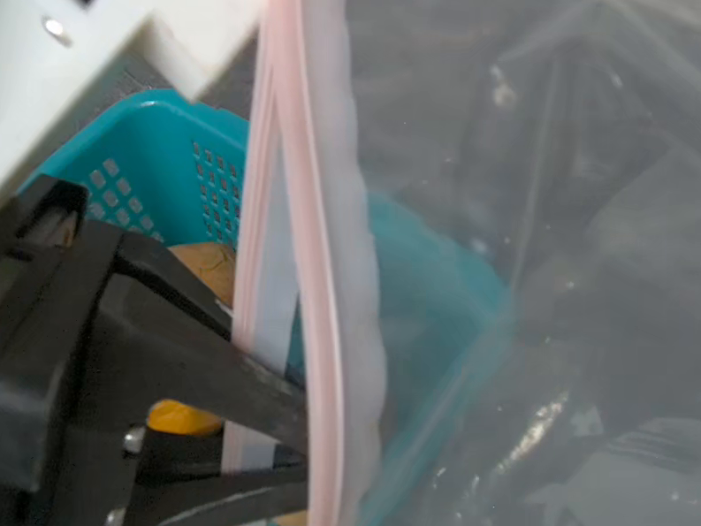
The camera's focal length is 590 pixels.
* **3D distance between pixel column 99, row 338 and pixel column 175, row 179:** 24.1 cm.
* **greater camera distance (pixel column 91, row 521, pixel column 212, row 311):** Pixel column 212, row 311.
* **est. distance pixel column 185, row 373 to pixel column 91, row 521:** 3.5 cm.
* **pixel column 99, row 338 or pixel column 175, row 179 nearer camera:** Pixel column 99, row 338.
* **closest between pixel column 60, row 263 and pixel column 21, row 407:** Pixel column 21, row 407.
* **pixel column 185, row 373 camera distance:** 12.2 cm.
